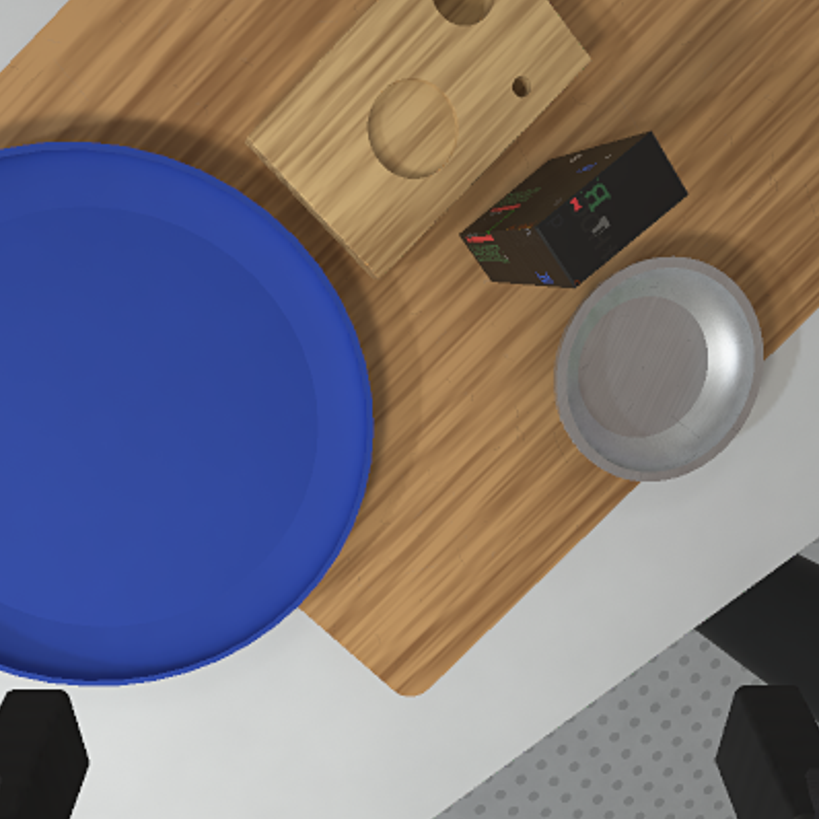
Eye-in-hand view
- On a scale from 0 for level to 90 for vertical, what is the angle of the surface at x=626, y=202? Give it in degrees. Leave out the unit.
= 0
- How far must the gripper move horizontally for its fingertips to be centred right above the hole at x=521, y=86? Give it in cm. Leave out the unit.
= 16.4
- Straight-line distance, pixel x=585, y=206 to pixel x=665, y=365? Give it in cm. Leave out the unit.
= 14.2
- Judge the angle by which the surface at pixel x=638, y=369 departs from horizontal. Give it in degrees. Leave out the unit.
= 0
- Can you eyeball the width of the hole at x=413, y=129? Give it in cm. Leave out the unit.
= 3.8
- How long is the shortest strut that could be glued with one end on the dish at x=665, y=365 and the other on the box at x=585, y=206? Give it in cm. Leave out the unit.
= 2.8
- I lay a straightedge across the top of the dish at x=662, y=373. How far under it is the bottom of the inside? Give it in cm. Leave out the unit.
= 1.7
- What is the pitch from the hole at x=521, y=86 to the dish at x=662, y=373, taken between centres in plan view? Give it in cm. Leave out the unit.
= 13.8
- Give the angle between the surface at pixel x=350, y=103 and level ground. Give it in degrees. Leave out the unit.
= 0
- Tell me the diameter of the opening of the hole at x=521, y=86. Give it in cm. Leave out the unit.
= 0.8
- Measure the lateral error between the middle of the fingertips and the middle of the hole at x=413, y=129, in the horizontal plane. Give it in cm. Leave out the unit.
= 12.3
